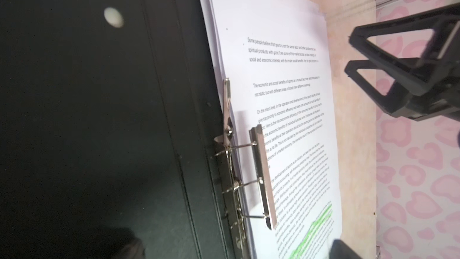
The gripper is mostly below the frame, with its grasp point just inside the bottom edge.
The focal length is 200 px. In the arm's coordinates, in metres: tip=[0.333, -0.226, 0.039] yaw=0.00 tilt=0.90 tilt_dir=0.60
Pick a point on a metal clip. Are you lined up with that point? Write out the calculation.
Metal clip: at (260, 175)
Spot straight below the gripper: (191, 228)
Gap right in the image ~ 0.040 m
Gap up in the image ~ 0.026 m
Image right, in the arm's axes = (cos(yaw), sin(yaw)) = (cos(0.00), sin(0.00)) = (1.000, 0.000)
Image up, in the arm's axes = (-sin(yaw), cos(yaw)) = (0.000, 1.000)
Move = gap right * image right + gap up * image up = 0.040 * (1.000, 0.000) + 0.026 * (0.000, 1.000) = (0.040, 0.026) m
New position = tip + move = (0.333, -0.226) + (0.040, 0.026) = (0.373, -0.200) m
Length of the move = sqrt(0.040**2 + 0.026**2) = 0.048 m
Lined up (within 0.02 m)? 0.048 >= 0.02, so no
